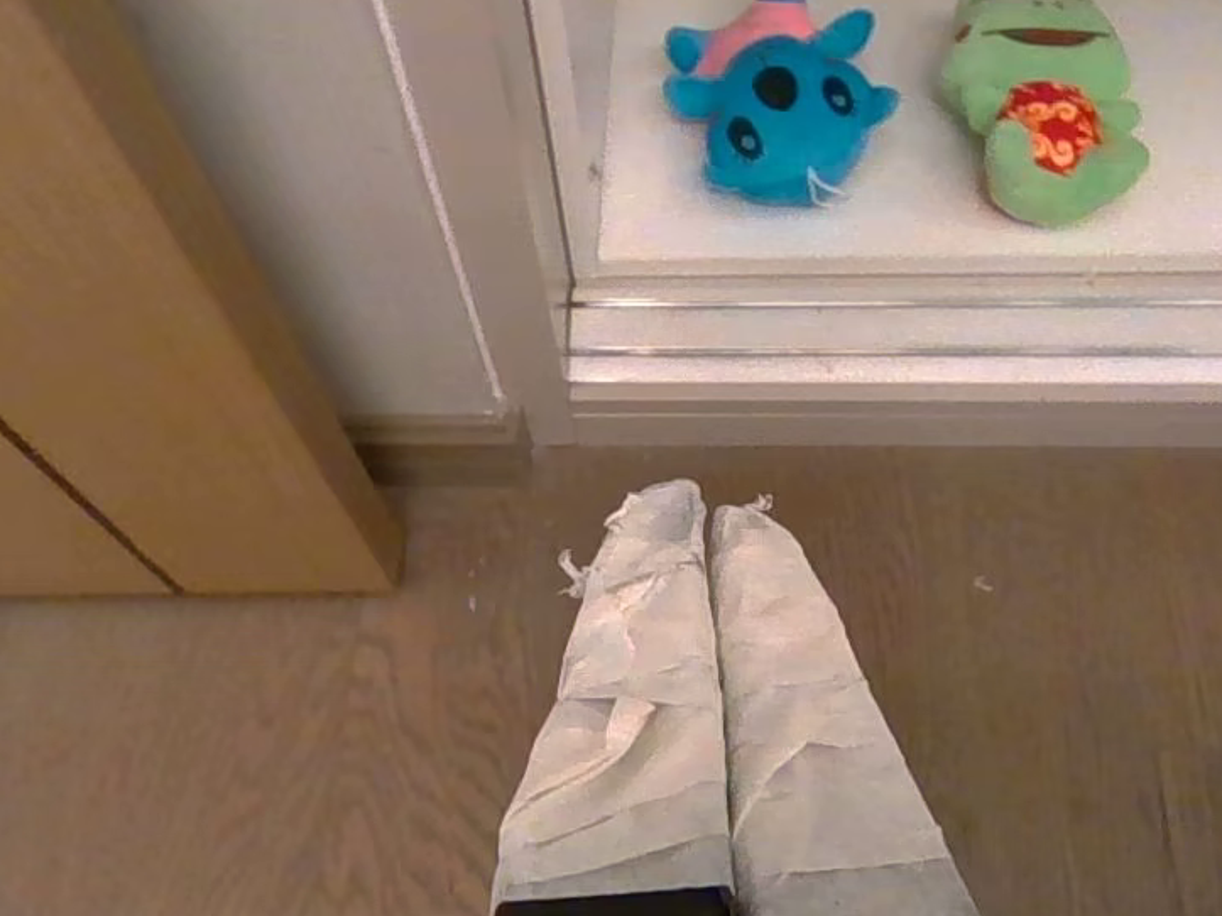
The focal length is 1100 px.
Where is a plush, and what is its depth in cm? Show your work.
Location: (1036, 70)
Edges: (973, 130), (1125, 58)
Size in the image = sqrt((1125 - 973)^2 + (130 - 58)^2) = 168 px
True size: about 11.7 cm
Distance from the camera = focal length * true size / size in the image = 1100 * 11.7 / 168 = 76.6 cm
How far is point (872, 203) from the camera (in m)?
0.83
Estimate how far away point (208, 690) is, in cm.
81.2
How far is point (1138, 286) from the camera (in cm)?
79.7
